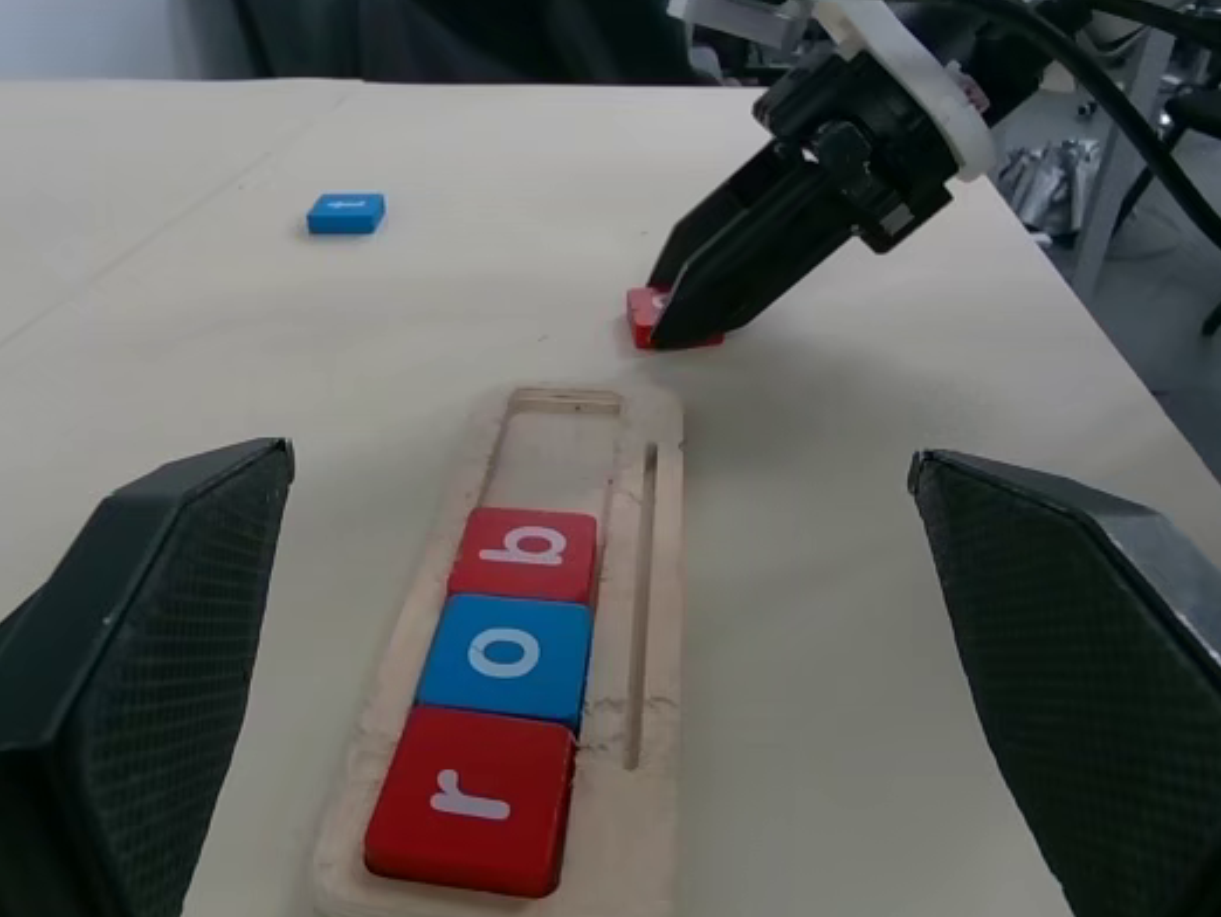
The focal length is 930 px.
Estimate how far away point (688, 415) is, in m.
0.27
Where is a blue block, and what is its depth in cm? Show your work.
Location: (504, 658)
Edges: (434, 642), (586, 669)
Span in pixels = √((586 - 434)² + (669 - 642)²) = 154 px
Actual span ≈ 3.0 cm
Distance = focal length × actual span / span in pixels = 930 × 3.0 / 154 = 18.1 cm
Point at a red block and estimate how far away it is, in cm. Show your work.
Location: (473, 805)
Edges: (381, 789), (564, 813)
Span in pixels = √((564 - 381)² + (813 - 789)²) = 185 px
Actual span ≈ 3.0 cm
Distance = focal length × actual span / span in pixels = 930 × 3.0 / 185 = 15.1 cm
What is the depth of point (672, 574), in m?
0.20
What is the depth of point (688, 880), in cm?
15.2
